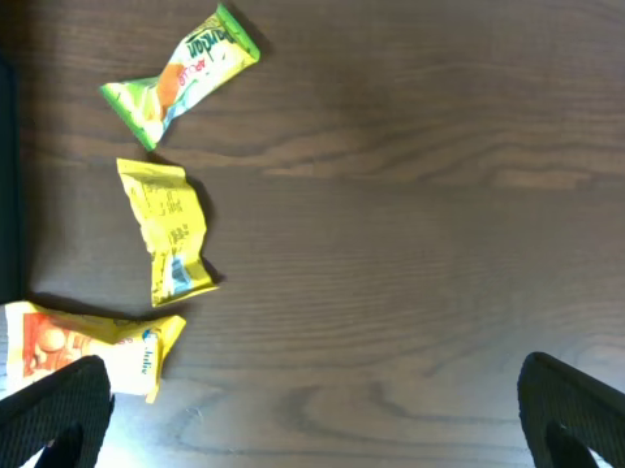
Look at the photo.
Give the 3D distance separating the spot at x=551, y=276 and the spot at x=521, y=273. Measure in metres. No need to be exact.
Just about 0.04 m.

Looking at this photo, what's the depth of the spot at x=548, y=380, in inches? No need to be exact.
It's about 3 in away.

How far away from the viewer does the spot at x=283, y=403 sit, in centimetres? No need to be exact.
Estimated at 35 cm.

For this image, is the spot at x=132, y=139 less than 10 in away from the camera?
No.

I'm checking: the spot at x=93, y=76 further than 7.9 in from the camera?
Yes.

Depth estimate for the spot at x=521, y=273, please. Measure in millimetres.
I'd say 416 mm.

